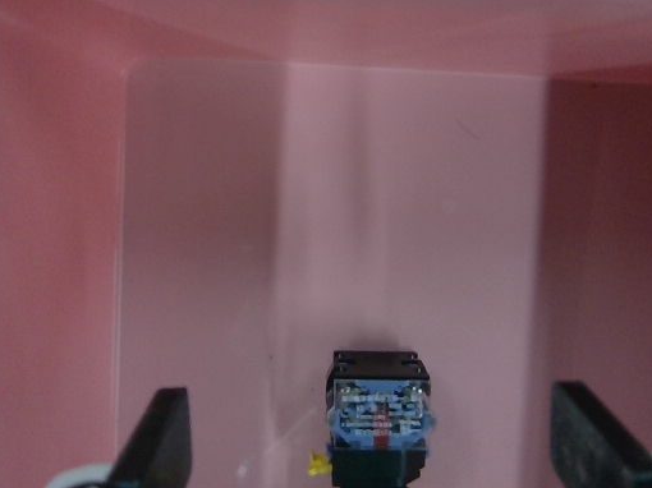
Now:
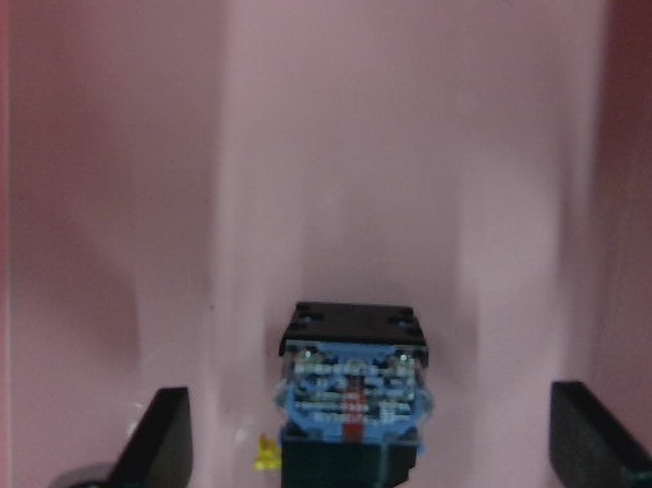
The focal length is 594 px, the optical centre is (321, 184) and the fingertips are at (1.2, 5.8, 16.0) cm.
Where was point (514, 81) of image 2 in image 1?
[482, 190]
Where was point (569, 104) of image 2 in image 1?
[522, 206]
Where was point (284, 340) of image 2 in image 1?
[331, 379]
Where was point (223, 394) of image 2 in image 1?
[280, 421]
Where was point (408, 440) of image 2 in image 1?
[420, 446]
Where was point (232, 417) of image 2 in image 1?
[286, 438]
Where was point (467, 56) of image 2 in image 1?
[448, 174]
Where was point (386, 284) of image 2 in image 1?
[398, 336]
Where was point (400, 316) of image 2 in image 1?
[409, 359]
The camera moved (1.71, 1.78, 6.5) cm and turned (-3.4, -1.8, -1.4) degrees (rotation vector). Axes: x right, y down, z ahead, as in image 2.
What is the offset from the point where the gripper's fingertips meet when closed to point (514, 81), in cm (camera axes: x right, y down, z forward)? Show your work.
In image 1: (482, 190)
Lens distortion: small
Corrected for the turn = (482, 190) rotated by (3.4, 1.8, 1.4) degrees = (503, 159)
Shift in y = 159 - 81 = 78 px
Pixels from centre = 159 - 184 = -25 px
Depth = (focal length × move down - pixels from centre × move ahead) / shift = (594 × 1.78 - (-25) × 6.5) / 78 = (1057.32 - (-162.5)) / 78 = 1219.82 / 78 = 15.6 cm
Right of the camera = (x - centre x) × depth / focal length = (514 - 321) × 15.6 / 594 = 5.1 cm
Down from the camera = (y - centre y) × depth / focal length = (81 - 184) × 15.6 / 594 = -2.7 cm
From the fingertips = (right, down, depth) - fingertips = (5.1, -2.7, 15.6) - (1.2, 5.8, 16.0) = (3.9, -8.5, -0.4) cm
Between the fingers? no
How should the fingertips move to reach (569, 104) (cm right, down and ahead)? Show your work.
In image 1: (522, 206)
Lens distortion: small
Corrected for the turn = (522, 206) rotated by (3.4, 1.8, 1.4) degrees = (543, 176)
Shift in y = 176 - 104 = 72 px
Pixels from centre = 176 - 184 = -8 px
Depth = (focal length × move down - pixels from centre × move ahead) / shift = (594 × 1.78 - (-8) × 6.5) / 72 = (1057.32 - (-52)) / 72 = 1109.32 / 72 = 15.4 cm
Right of the camera = (x - centre x) × depth / focal length = (569 - 321) × 15.4 / 594 = 6.4 cm
Down from the camera = (y - centre y) × depth / focal length = (104 - 184) × 15.4 / 594 = -2.1 cm
From the fingertips = (right, down, depth) - fingertips = (6.4, -2.1, 15.4) - (1.2, 5.8, 16.0) = (5.2, -7.9, -0.6) cm
Between the fingers? no
